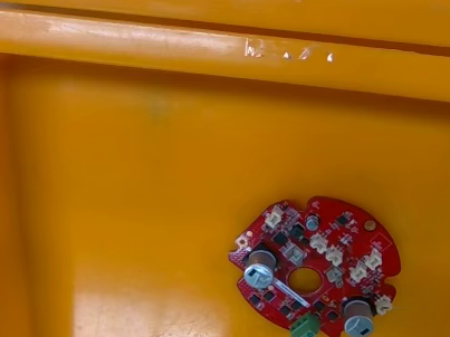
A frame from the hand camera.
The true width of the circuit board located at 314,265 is 0.09 m.
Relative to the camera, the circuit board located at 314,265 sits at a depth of 0.24 m.
